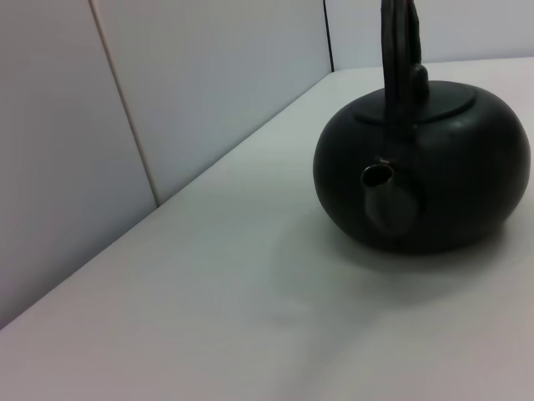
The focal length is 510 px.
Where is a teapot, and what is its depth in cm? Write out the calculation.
Pixel: (425, 167)
Edges: (349, 104), (526, 185)
Apparent size = sqrt((526 - 349)**2 + (185 - 104)**2) = 195 px
True size ~ 11.7 cm
Depth = focal length * true size / apparent size = 510 * 11.7 / 195 = 30.6 cm
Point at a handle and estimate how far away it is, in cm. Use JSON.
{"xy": [400, 50], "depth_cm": 27.4}
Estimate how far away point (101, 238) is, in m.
0.42
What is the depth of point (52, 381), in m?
0.29
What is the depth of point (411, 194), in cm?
27.6
